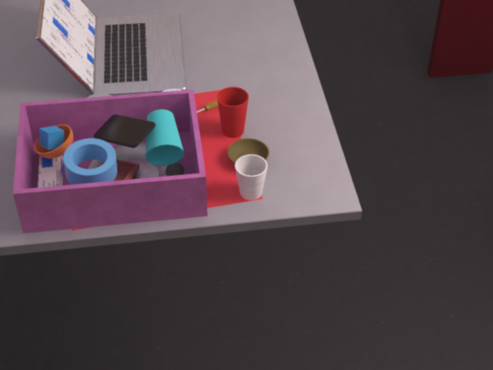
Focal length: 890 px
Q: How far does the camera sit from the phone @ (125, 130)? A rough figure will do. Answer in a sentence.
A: The depth is 2.0m.
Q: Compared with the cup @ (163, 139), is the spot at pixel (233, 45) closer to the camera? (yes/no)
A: no
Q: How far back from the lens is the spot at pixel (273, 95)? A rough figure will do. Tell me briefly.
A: Depth: 2.3m.
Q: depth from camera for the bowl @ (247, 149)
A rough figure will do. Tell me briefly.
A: Somewhere near 2.1m.
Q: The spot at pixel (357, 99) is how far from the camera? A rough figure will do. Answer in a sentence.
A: The camera is 3.7m from the spot at pixel (357, 99).
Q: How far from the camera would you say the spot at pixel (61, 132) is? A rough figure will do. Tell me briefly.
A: Around 2.0m.
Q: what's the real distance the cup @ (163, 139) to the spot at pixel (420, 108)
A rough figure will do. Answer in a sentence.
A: The distance is about 2.0m.
